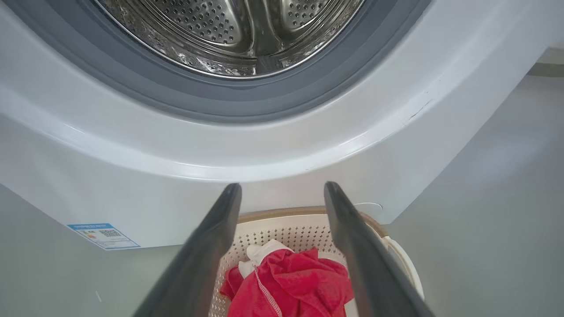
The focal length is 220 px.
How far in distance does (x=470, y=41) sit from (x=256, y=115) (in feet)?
0.728

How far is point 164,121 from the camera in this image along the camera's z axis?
0.226 meters

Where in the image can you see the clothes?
(295, 278)

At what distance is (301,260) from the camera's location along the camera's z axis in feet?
1.119

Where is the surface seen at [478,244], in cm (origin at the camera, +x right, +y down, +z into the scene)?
(46.9, 18.0, 50.3)

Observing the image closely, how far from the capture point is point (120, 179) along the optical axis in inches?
10.09

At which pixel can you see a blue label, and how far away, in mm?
[103,234], 361 mm

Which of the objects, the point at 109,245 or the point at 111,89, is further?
the point at 109,245

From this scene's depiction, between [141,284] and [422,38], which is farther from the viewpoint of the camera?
[141,284]

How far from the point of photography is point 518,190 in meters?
0.619

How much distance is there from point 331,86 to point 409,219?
0.466 m

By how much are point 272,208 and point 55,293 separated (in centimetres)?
46.4

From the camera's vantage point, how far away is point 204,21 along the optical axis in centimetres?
47.2

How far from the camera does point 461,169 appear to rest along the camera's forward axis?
0.659 metres

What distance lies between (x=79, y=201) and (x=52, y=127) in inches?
5.19

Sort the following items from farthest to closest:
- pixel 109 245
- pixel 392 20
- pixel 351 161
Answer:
1. pixel 109 245
2. pixel 351 161
3. pixel 392 20

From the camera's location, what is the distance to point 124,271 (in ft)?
1.381

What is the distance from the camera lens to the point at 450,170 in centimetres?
65.3

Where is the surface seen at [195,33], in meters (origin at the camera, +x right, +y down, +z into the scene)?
(-0.210, -0.322, 0.489)
